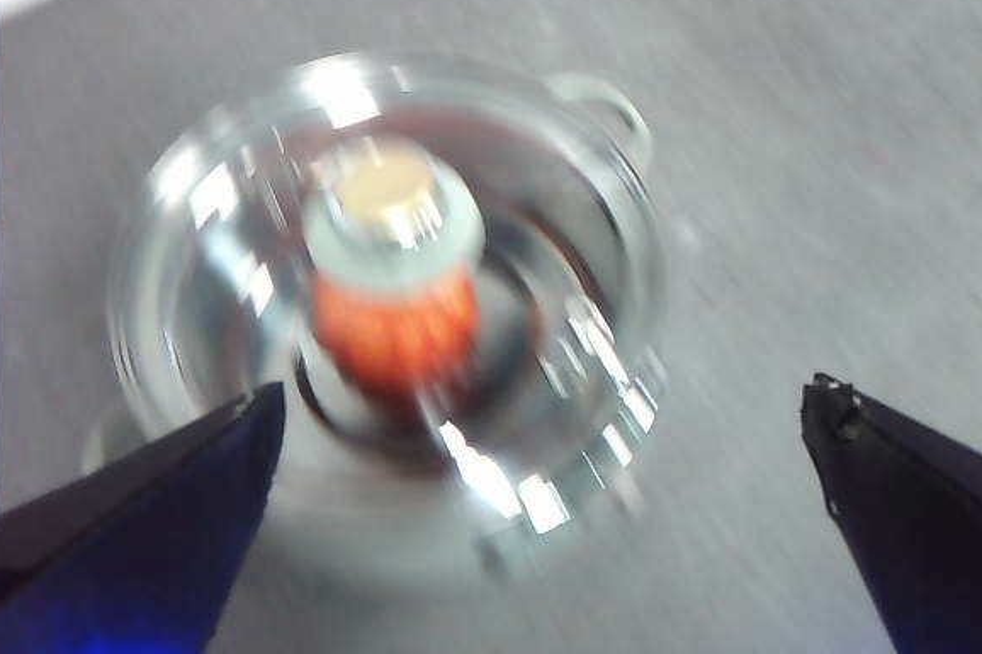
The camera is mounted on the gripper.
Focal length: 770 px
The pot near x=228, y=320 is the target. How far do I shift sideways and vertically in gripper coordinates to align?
left 6.2 inches / down 3.7 inches

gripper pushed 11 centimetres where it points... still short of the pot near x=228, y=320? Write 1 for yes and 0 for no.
1

